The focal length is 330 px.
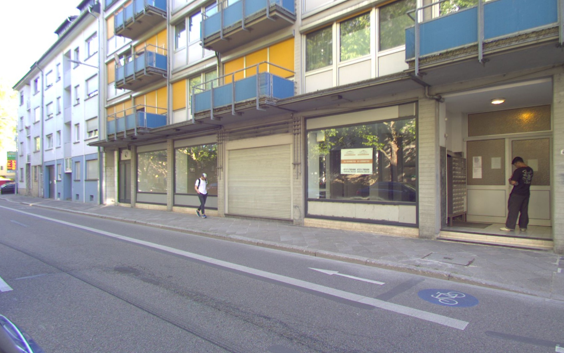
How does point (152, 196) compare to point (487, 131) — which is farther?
point (152, 196)

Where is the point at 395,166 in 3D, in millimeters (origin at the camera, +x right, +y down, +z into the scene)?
(6768, -565, 19573)

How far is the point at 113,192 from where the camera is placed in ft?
70.7

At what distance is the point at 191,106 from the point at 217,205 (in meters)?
4.63

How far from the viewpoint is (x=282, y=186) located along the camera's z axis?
36.5ft

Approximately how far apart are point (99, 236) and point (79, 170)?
17721 millimetres

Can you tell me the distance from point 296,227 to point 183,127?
640 cm

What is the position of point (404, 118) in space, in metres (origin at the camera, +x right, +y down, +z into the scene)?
(3.08, -1.42, 8.26)

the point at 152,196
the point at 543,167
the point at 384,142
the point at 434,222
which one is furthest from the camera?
the point at 152,196

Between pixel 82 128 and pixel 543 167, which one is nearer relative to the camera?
pixel 543 167

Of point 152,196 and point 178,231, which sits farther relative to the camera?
point 152,196

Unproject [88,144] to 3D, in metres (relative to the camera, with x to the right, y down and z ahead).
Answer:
(-13.40, -2.17, 23.23)

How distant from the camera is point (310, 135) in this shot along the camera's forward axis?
10.7m

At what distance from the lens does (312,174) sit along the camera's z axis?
10657 mm

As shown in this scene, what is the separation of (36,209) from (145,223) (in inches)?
548

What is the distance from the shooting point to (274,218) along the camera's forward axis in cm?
1131

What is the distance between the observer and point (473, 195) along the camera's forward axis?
368 inches

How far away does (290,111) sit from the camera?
415 inches

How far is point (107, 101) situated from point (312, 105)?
16.7 meters

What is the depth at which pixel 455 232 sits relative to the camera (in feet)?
25.1

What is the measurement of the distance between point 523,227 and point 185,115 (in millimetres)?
13124

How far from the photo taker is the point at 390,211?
8537mm

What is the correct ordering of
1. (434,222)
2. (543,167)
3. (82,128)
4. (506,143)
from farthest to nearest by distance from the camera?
(82,128) → (506,143) → (543,167) → (434,222)
